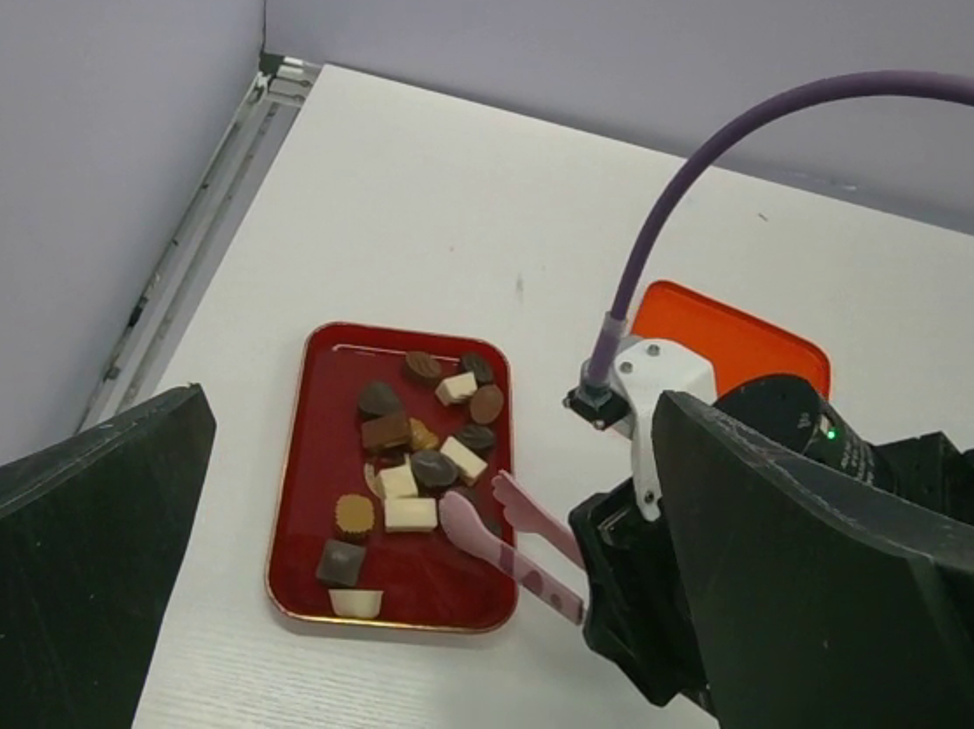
1. Sideways direction to move the gripper toward the chocolate near (378, 404)?
Left
2. Is the Euclidean distance from the gripper fingertips to the red tray near (450, 593) at most 0.78 meters?
Yes
3. i'm wondering: would 0.1 meters forward leave the fingertips short of the chocolate near (378, 404)?
Yes
4. To head to the red tray near (450, 593), should the chocolate near (378, 404) move down or up in the image?
Down
